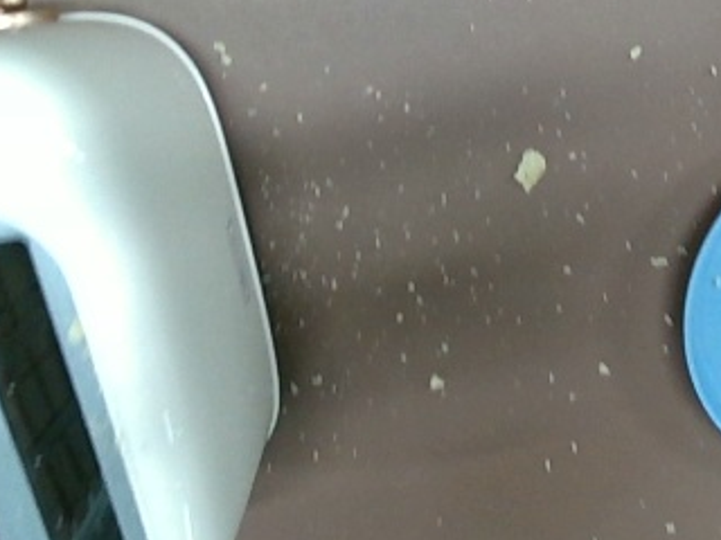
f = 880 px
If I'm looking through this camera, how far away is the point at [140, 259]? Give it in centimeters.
Roughly 28.7 centimeters.
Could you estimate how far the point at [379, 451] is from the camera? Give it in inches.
Somewhere near 18.7 inches.
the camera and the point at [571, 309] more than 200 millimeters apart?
Yes.
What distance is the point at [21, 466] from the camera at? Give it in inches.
Maybe 11.9 inches.
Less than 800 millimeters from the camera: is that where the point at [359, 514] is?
Yes.
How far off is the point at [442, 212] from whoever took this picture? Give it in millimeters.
I'd estimate 433 millimeters.
